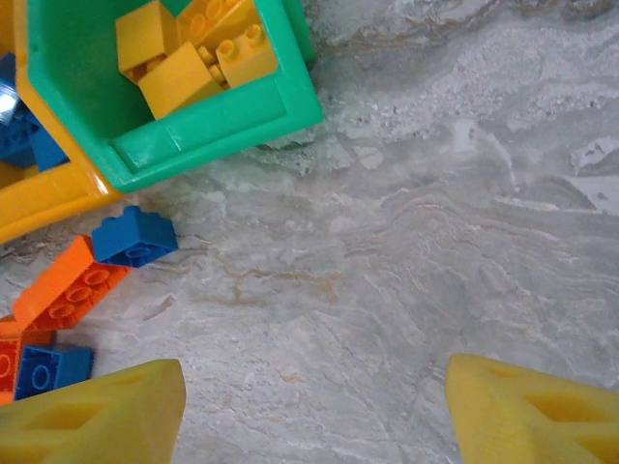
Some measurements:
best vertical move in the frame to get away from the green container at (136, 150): down
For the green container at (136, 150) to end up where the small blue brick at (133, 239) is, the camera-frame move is 0.4cm left, 4.5cm down and 0.6cm forward.
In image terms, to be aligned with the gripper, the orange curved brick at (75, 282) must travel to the right.
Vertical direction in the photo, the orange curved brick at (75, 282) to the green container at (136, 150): up.
